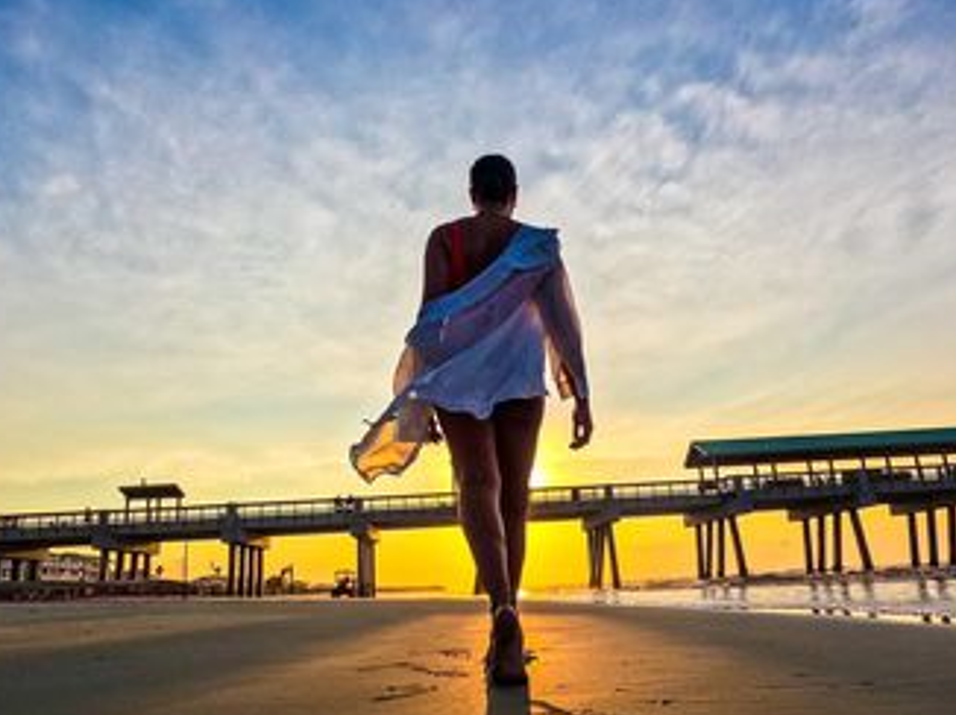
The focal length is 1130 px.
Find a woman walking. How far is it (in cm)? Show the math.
Pixel: (488, 382)
Edges: (494, 153), (494, 681)
Size in pixels = 681 - 153 = 528 px
Physical size ≈ 164.0 cm
Depth = focal length × physical size / size in pixels = 1130 × 164.0 / 528 = 351.0 cm
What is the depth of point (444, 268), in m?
3.655
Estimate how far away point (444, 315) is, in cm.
350.0
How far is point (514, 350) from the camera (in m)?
3.485
